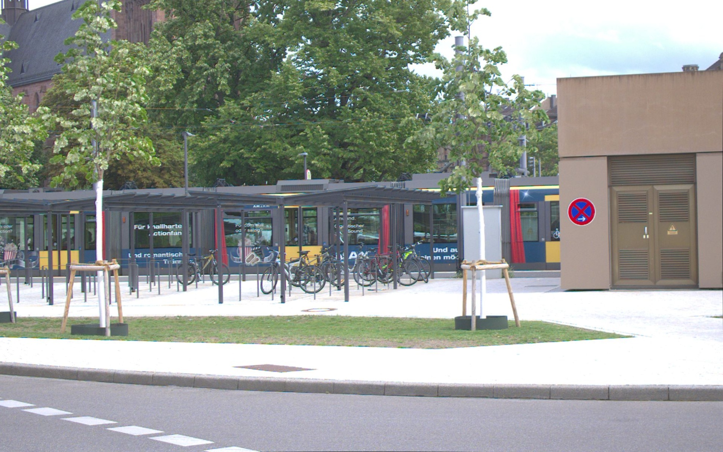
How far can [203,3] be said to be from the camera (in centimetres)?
7962

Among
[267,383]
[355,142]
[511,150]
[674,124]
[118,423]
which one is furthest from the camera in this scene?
[355,142]

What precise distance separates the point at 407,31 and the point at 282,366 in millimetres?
58308

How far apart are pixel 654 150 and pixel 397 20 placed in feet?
147

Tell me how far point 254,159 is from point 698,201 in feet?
163

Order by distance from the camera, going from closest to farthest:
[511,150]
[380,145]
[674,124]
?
[511,150]
[674,124]
[380,145]

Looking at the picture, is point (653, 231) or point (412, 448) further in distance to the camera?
point (653, 231)

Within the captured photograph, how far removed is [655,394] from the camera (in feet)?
36.6

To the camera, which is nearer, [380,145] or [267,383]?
[267,383]

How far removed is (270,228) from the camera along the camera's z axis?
42.9m

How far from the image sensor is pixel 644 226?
90.2ft

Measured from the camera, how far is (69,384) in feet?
42.8

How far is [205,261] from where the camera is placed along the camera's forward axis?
37.3 metres

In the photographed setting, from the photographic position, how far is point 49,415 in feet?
34.2

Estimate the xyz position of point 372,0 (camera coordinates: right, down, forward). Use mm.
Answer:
(779, -13011, 76486)

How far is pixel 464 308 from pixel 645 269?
4600 millimetres

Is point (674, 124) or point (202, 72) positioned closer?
point (674, 124)

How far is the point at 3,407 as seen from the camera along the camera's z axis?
35.8ft

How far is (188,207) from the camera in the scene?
37.7 meters

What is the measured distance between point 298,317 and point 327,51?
4830 centimetres

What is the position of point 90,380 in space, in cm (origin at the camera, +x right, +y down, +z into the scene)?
(-279, 164, 1341)

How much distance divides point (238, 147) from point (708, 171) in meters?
49.2

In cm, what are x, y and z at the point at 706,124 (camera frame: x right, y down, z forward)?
(723, -201, 2685)
